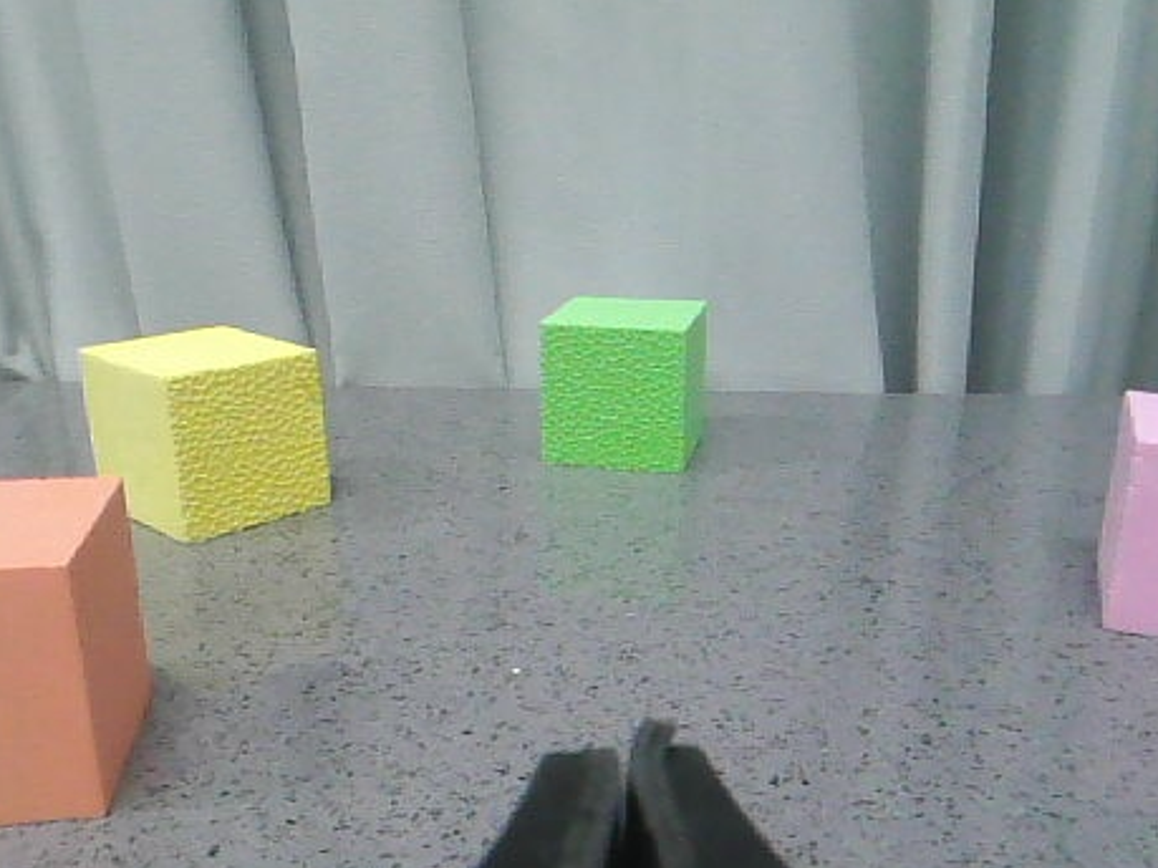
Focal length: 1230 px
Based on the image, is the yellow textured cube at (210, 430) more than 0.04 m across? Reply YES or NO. YES
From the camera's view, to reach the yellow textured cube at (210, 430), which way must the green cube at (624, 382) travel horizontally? left
